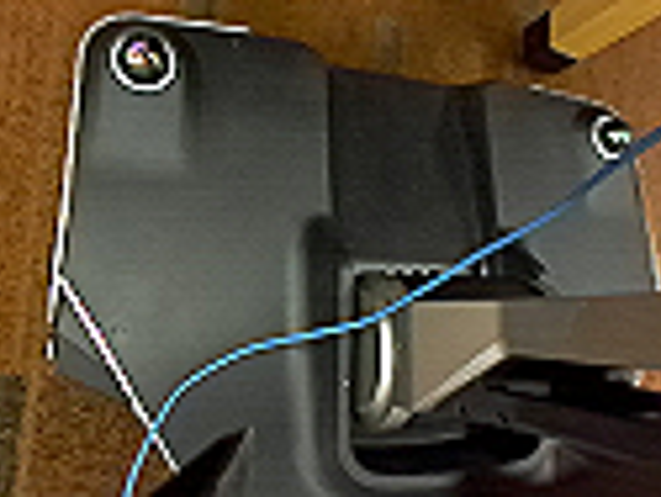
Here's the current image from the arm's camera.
- farther object (point 203,430 | point 81,467): point 81,467
- farther object (point 478,415 | point 23,140): point 23,140
- depth of point 298,272: 41.8cm
- point 39,92 depth estimate: 64.4cm
- line length point 478,415 to point 23,140: 65.3cm
